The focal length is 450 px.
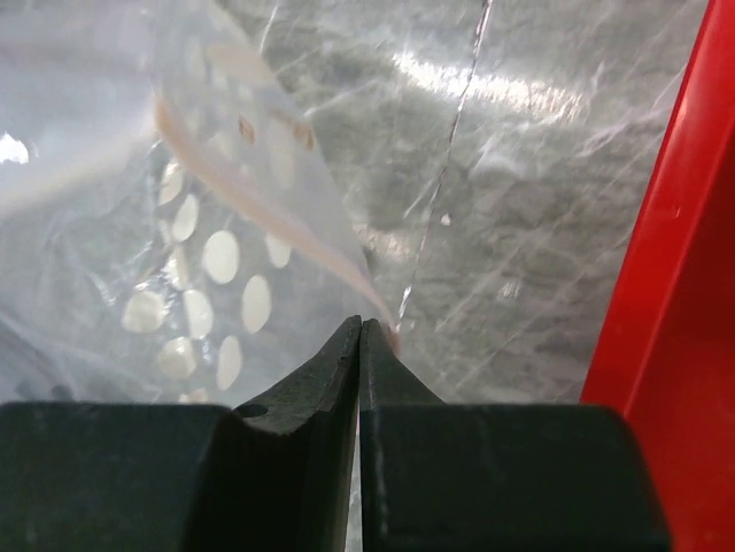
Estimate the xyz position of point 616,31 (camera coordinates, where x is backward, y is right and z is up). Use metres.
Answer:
(-0.176, 0.095, 0.096)

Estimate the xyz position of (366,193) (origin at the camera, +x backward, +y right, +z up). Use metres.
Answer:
(-0.246, -0.005, 0.044)

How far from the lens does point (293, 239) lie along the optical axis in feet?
0.904

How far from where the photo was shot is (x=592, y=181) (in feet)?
0.630

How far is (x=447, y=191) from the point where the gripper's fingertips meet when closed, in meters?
0.104

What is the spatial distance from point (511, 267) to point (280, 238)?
0.141m

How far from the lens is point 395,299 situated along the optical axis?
25.2cm

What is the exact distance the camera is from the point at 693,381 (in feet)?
0.607

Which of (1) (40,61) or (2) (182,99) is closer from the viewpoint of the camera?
(2) (182,99)

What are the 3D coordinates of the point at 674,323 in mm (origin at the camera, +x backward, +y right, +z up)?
(-183, 122, -20)

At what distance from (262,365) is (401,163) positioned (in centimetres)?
16.8

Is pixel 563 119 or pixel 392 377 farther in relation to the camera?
pixel 563 119

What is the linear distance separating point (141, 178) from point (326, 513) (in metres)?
0.322

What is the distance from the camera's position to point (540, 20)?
0.188 metres

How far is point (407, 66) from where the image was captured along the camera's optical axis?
0.220 metres

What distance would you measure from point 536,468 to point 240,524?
0.024 metres

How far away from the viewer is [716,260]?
0.172 meters

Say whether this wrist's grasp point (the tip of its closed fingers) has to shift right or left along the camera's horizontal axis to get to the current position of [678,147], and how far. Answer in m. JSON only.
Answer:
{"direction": "right", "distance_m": 0.081}

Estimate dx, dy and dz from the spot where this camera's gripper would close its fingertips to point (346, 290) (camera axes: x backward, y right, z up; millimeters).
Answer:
(-117, -12, 9)

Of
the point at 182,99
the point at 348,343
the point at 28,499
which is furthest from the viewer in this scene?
the point at 182,99

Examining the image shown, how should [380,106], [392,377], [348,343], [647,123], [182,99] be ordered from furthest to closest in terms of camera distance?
[182,99] → [380,106] → [647,123] → [348,343] → [392,377]

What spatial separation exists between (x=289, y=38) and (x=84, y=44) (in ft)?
0.613

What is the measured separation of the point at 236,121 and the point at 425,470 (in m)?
0.283

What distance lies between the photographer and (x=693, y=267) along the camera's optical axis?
176mm

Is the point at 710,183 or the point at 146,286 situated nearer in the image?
the point at 710,183

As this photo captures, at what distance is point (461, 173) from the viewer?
21.9 cm

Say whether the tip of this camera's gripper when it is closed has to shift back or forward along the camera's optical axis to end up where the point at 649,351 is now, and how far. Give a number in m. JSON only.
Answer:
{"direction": "back", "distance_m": 0.023}
